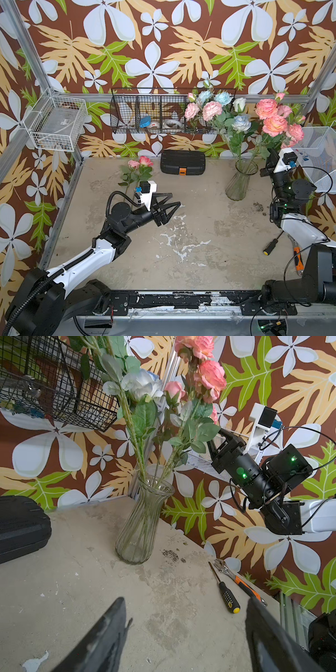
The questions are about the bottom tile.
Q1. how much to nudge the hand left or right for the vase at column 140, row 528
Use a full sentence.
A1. For the fingers to line up with the vase at column 140, row 528, the hand should shift 12.1 centimetres to the left.

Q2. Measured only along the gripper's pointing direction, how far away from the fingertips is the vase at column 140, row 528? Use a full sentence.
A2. In the pointing direction, the distance still to close between the jaws and the vase at column 140, row 528 is 35.0 centimetres.

